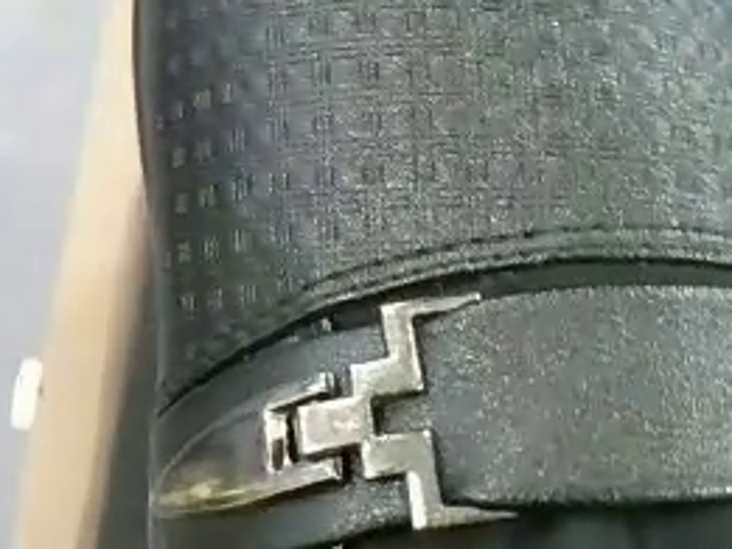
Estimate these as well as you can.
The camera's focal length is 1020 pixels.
what is distance of the black shoe seen at [489, 228] to the camera
Use centimeters. Number only.
10.1
The spot at [51, 407] and the spot at [57, 135]: which of them is farther from the lens?
spot at [57, 135]
Using depth, how far is the spot at [710, 85] from the black shoe seen at [489, 228]? Use centimeters. Number only.
3.1
I'm trying to tell which is farther from the camera, the spot at [88, 317] or the spot at [29, 236].
spot at [29, 236]
I wonder if the spot at [497, 329] is further away from the camera than the spot at [74, 270].
No.
I need to know if the spot at [710, 85] is closer than 5 centimetres to the camera.
No.
